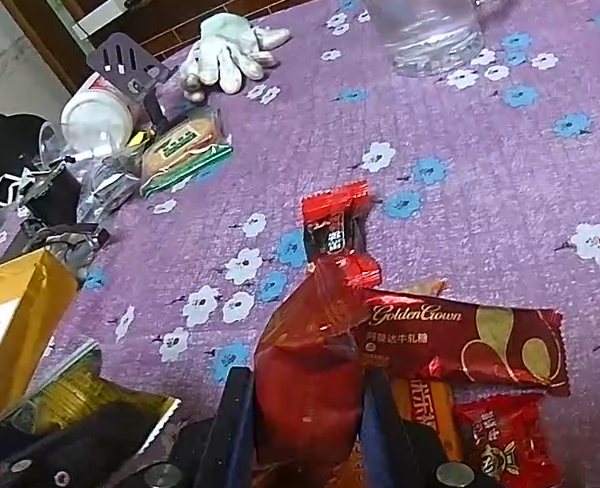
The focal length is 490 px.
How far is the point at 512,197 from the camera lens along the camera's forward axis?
8.69 inches

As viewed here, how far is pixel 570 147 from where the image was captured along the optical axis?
223 mm

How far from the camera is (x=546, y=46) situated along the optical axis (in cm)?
29.4

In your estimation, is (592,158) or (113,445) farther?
(592,158)

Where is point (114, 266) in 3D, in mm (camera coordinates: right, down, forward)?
(-137, 16, 345)

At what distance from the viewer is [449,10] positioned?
1.007 ft

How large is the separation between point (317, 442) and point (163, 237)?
25.7cm

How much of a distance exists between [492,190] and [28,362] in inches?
11.79

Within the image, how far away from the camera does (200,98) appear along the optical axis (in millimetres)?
501

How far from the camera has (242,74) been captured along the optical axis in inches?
19.46

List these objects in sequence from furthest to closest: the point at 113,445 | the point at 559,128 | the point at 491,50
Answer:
the point at 491,50 → the point at 559,128 → the point at 113,445

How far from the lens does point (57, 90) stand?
1732 millimetres

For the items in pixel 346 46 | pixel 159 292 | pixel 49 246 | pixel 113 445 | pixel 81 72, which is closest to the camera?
pixel 113 445

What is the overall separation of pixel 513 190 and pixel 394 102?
0.135 metres

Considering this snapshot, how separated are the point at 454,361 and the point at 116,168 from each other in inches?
13.54

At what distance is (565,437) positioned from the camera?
0.445 ft

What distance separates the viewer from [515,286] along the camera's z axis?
7.37 inches

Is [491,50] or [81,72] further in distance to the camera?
[81,72]

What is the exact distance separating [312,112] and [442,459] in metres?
0.323

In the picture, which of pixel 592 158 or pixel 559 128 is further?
pixel 559 128

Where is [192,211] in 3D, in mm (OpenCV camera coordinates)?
(-76, -23, 344)

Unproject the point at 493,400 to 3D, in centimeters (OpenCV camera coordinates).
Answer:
(6.3, 5.1, 14.7)

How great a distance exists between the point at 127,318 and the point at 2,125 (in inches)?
55.43
